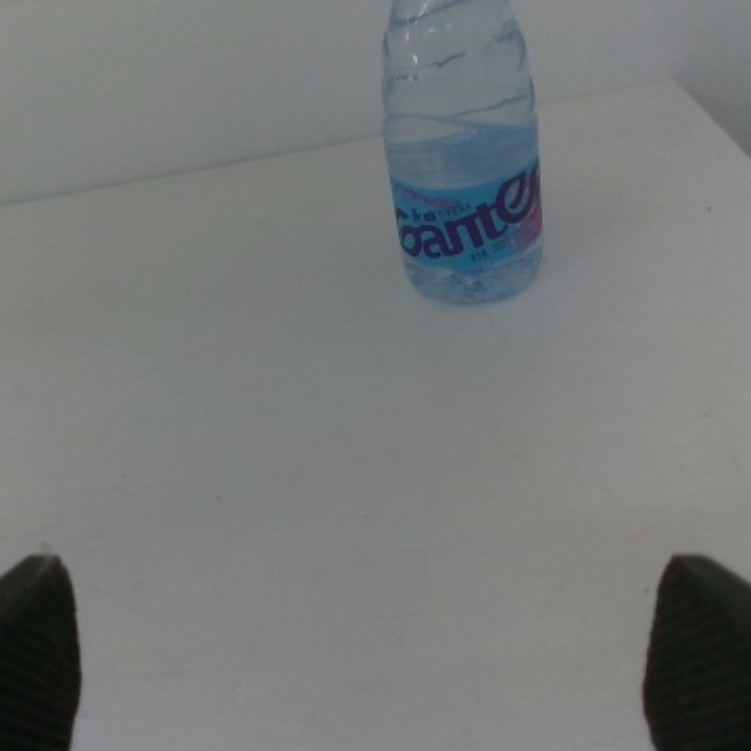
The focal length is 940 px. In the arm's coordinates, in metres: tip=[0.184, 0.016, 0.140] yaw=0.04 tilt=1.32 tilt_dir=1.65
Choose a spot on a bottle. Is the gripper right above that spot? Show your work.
Bottle: pixel (459, 92)
Going straight down, the gripper lands: below the picture
Offset right in the picture ≈ 0.045 m
Offset up in the picture ≈ 0.289 m
Picture right, in the arm's axes = (cos(yaw), sin(yaw)) = (cos(0.04), sin(0.04)) = (0.999, 0.040)
Picture up, in the arm's axes = (-sin(yaw), cos(yaw)) = (-0.040, 0.999)
Move = offset right · picture right + offset up · picture up = 0.045 · (0.999, 0.040) + 0.289 · (-0.040, 0.999) = (0.033, 0.291) m
Target = tip + move = (0.184, 0.016) + (0.033, 0.291) = (0.217, 0.307) m
Distance to move = √(0.033² + 0.291²) = 0.293 m
Lined up (within 0.02 m)? 0.293 ≥ 0.02, so no
